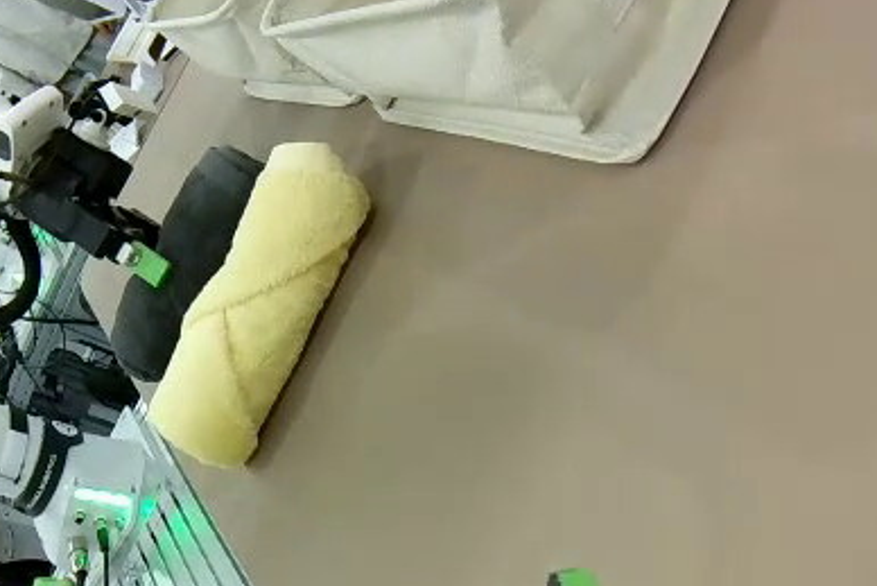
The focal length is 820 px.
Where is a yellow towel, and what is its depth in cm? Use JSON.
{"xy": [249, 322], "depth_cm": 52.9}
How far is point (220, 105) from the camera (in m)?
0.902
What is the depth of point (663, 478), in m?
0.309
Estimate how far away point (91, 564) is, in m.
1.012
